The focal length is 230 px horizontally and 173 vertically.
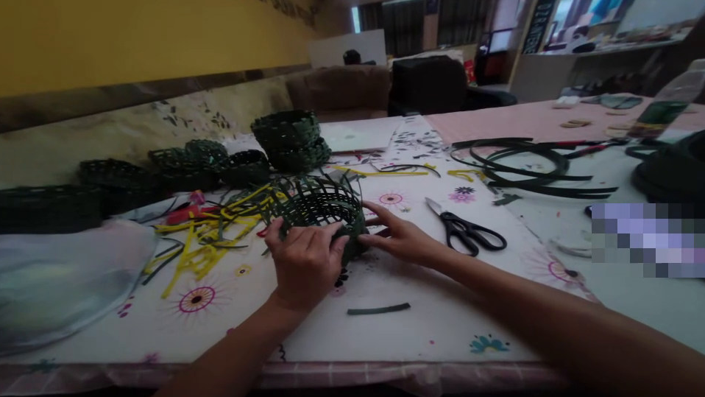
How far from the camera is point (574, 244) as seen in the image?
1.144 ft

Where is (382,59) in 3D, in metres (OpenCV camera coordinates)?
(0.346, -2.082, 2.669)

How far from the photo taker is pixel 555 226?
38.7cm

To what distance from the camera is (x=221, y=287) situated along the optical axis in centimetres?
37.0

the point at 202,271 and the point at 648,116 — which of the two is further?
the point at 648,116

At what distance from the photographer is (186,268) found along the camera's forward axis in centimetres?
41.8

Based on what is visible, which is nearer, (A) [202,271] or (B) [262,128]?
(A) [202,271]

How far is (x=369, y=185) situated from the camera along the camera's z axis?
0.598 metres

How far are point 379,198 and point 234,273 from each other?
0.346m

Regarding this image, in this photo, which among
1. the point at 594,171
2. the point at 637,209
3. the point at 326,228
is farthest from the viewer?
the point at 594,171

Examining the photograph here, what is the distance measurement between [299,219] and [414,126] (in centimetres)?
78.8

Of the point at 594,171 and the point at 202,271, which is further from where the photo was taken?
the point at 594,171

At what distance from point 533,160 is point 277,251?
694 millimetres

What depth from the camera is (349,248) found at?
337mm

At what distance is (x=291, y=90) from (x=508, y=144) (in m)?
1.591

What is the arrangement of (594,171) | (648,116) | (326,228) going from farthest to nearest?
(648,116) → (594,171) → (326,228)

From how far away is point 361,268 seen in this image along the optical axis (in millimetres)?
366

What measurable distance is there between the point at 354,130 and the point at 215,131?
665 millimetres

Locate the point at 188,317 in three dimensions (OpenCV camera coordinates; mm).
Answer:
(-242, 232, 331)

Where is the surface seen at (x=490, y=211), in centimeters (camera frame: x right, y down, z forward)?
(26.7, 3.3, 43.7)

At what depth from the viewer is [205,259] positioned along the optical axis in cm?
42.8

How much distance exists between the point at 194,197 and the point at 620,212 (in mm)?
921

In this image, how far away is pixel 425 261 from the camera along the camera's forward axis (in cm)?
28.4
